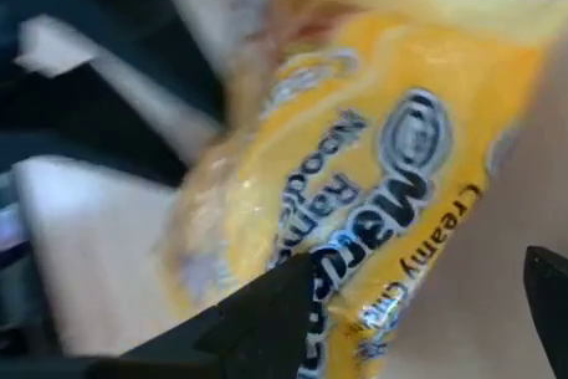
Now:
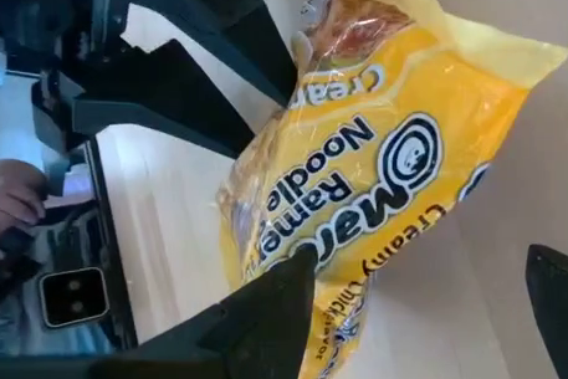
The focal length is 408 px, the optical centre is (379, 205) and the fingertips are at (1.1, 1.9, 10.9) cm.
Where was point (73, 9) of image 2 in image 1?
out of view
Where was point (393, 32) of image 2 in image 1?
[352, 18]
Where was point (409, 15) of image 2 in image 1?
[362, 4]
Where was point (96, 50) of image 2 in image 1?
out of view
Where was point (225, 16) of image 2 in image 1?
[137, 24]
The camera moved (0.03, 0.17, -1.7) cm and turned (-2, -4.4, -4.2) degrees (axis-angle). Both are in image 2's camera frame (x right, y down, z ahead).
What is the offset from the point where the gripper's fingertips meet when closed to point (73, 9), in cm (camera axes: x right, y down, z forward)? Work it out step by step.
Same point in image 1: out of view, so can't triangulate
Depth by eye ≈ 15.8 cm
Right of the camera ≈ -12.0 cm
Down from the camera ≈ -7.7 cm
From the fingertips = (right, down, depth) − fingertips = (-12.0, -7.7, 15.8) − (1.1, 1.9, 10.9) = (-13.1, -9.6, 4.9) cm
Is that point where the fingertips would close? no
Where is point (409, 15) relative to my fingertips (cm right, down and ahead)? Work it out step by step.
Same point in image 1: (362, 4)
Lens distortion: small
Without the rotation = (362, 4) rotated by (2, 4.4, 4.2) degrees = (409, -14)
Shift in y = -14 − 15 = -29 px
Pixels from centre = -14 − 205 = -219 px
Depth = (focal length × move down − pixels from centre × move ahead) / shift = (408 × 0.17 − (-219) × (-1.7)) / (-29) = (69.36 − 372.3) / (-29) = -302.94 / (-29) = 10.4 cm
Right of the camera = (x − centre x) × depth / focal length = (409 − 379) × 10.4 / 408 = 0.8 cm
Down from the camera = (y − centre y) × depth / focal length = (15 − 205) × 10.4 / 408 = -4.8 cm
From the fingertips = (right, down, depth) − fingertips = (0.8, -4.8, 10.4) − (1.1, 1.9, 10.9) = (-0.3, -6.7, -0.5) cm
Is that point where the fingertips would close? no
